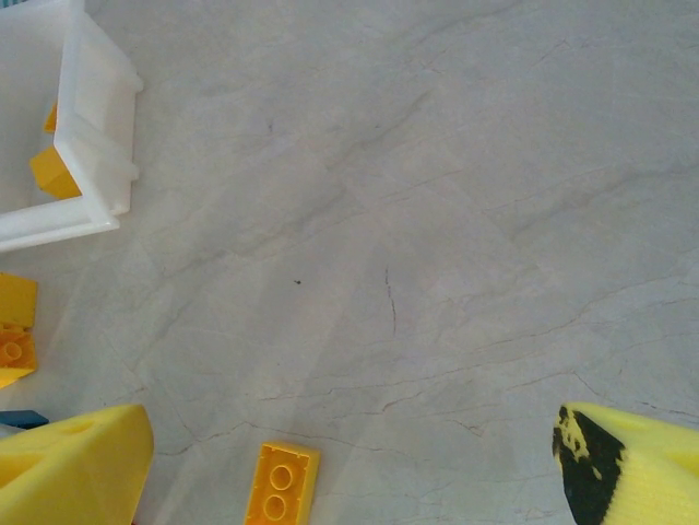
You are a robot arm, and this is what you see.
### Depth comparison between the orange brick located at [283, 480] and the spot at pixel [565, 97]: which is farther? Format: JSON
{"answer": "spot at pixel [565, 97]"}

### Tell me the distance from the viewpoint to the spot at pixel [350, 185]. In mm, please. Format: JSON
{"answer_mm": 311}

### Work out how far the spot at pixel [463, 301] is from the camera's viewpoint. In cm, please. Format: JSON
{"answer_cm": 26.9}

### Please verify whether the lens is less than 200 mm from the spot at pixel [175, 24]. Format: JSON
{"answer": false}

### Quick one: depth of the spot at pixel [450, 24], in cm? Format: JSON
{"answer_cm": 33.2}

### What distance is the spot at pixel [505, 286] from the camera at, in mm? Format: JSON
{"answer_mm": 266}

